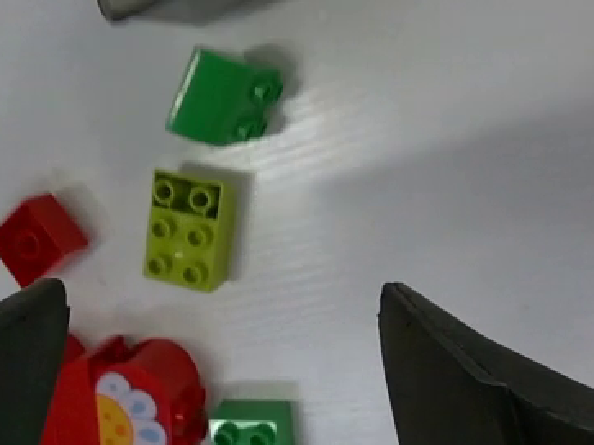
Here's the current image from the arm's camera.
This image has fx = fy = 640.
the surface at (148, 87) camera range (m) ... 0.272
camera distance the dark green brick seen at (226, 97) minus the surface at (535, 365) (m) ... 0.129
depth reading for the surface at (508, 94) (m) ... 0.238
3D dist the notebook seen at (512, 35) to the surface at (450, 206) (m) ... No notebook in this image.
